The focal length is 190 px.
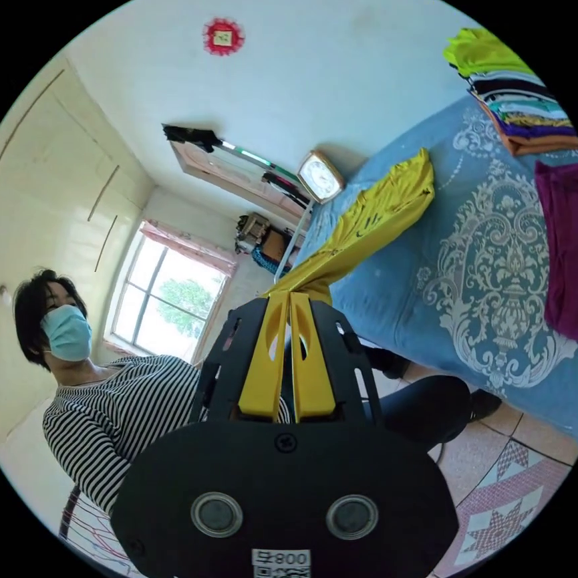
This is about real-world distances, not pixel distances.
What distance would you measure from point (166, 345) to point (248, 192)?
15.870 feet

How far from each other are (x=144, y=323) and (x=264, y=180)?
5251mm

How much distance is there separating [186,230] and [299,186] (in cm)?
374.0

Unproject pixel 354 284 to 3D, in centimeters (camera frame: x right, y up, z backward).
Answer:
(34.6, 2.8, -96.4)

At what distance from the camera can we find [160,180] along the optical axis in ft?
12.916

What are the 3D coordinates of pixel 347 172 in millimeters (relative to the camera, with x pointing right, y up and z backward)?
(637, 1271, -1793)

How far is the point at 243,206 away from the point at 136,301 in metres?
4.237

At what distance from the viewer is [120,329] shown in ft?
14.681

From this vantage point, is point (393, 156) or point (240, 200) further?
point (240, 200)

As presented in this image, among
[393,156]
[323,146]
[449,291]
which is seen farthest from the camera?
[323,146]

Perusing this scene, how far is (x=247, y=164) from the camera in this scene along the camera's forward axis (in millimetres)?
2302

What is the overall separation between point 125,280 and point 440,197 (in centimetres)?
676.6

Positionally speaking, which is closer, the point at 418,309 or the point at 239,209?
the point at 418,309

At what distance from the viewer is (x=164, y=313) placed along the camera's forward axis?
479.5 centimetres

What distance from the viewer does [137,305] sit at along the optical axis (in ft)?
15.089

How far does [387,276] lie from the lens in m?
0.757

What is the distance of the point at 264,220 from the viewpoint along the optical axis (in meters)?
4.023

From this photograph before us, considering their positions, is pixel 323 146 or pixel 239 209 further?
pixel 239 209

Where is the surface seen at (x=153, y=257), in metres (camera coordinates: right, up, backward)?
(-3.939, 0.966, -4.637)

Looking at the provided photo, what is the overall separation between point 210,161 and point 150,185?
3044mm

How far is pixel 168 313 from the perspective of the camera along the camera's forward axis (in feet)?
15.850

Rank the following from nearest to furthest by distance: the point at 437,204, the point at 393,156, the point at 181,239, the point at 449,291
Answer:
the point at 449,291 → the point at 437,204 → the point at 393,156 → the point at 181,239

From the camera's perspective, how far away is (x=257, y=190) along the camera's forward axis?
10.599 ft
